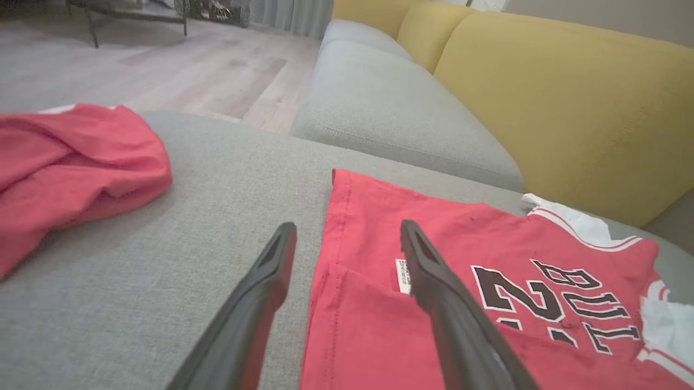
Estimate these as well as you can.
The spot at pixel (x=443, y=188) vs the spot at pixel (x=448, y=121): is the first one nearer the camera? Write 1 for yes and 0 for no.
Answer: 1
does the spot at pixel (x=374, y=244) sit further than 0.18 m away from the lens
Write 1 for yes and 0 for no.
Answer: 1
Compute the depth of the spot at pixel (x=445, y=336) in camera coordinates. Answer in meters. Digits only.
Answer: 0.066
